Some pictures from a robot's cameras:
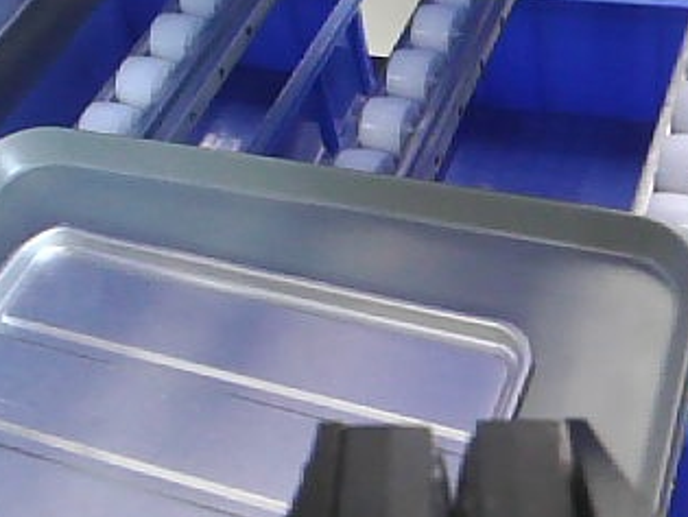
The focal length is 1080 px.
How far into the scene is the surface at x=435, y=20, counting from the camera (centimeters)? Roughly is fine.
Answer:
Estimated at 55 cm.
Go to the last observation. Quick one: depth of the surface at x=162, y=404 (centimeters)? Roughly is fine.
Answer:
I'd estimate 41 cm.
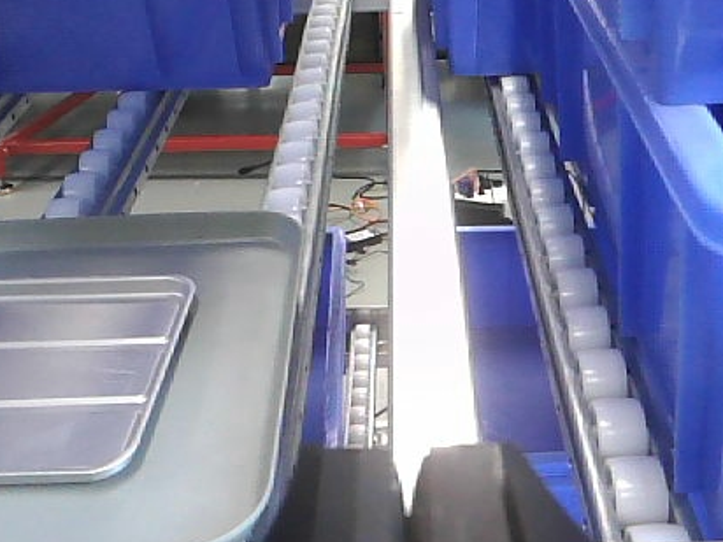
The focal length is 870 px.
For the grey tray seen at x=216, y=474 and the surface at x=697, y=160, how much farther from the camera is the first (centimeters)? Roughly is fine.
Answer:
About 8 cm.
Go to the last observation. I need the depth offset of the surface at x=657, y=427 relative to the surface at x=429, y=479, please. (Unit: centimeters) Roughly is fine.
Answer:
Depth difference is 28 cm.
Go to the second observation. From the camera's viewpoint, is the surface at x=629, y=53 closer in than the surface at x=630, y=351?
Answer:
yes
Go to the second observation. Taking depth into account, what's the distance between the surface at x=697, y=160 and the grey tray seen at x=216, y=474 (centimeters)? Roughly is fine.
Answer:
About 21 cm, straight-line.
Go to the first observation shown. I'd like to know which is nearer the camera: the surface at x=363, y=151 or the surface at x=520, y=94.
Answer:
The surface at x=363, y=151 is the nearer one.
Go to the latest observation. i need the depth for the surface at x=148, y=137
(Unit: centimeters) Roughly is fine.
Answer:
That's 73 cm.
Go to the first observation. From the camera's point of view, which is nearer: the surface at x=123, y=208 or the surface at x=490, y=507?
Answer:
Closer: the surface at x=490, y=507
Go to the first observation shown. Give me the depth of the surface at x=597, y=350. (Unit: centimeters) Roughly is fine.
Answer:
The camera is 39 cm from the surface at x=597, y=350.
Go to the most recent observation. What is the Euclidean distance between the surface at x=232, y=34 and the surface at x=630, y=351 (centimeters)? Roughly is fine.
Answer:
About 42 cm.
